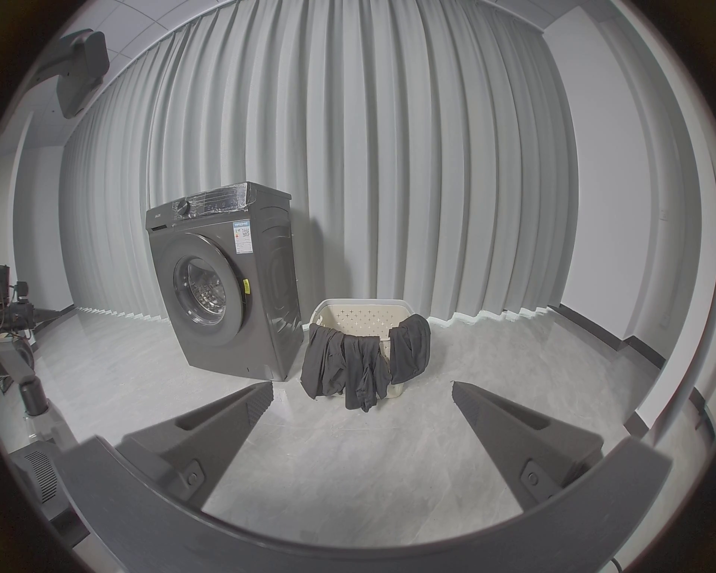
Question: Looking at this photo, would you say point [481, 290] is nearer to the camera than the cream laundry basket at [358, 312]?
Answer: No.

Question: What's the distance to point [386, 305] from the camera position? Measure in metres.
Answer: About 0.852 metres.

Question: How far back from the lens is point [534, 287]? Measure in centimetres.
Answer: About 126.2 centimetres.

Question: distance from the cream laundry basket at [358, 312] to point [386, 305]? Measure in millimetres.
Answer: About 131 millimetres.

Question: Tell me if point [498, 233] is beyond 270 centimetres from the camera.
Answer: No.

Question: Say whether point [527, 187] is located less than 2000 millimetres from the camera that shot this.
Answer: Yes.

